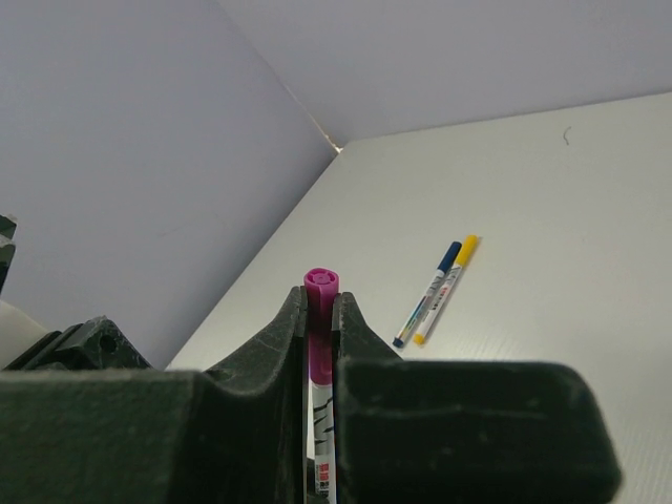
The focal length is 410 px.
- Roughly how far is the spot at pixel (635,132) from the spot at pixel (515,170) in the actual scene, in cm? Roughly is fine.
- Approx. 13 centimetres.
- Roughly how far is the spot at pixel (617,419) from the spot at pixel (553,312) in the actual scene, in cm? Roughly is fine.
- Approx. 10 centimetres.
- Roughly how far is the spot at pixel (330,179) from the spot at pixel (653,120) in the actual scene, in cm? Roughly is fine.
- Approx. 53 centimetres.
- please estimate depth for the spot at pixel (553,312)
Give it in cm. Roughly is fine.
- Approx. 36 centimetres.
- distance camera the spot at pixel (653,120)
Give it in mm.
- Approx. 430 millimetres.
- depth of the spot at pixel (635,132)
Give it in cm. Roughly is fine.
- Approx. 43 centimetres.
